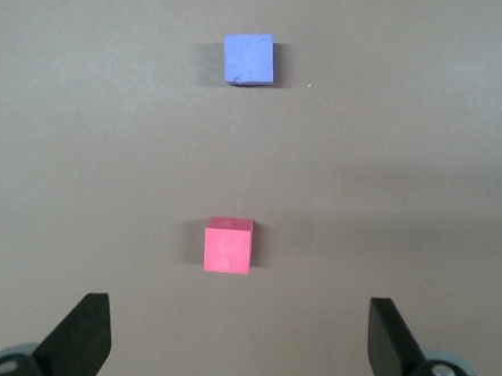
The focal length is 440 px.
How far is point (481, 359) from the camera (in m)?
0.650
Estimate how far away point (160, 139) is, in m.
0.623
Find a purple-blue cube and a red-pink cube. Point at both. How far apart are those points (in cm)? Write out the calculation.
Purple-blue cube: at (247, 52), depth ≈ 55.1 cm
Red-pink cube: at (227, 241), depth ≈ 57.7 cm
Offset in the image plane ≈ 24.4 cm
Depth offset = 57.7 − 55.1 = 2.6 cm
Straight-line distance = √(offset in the image plane² + depth offset²) = √(24.4² + 2.6²) = 24.5 cm
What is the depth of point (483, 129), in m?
0.615
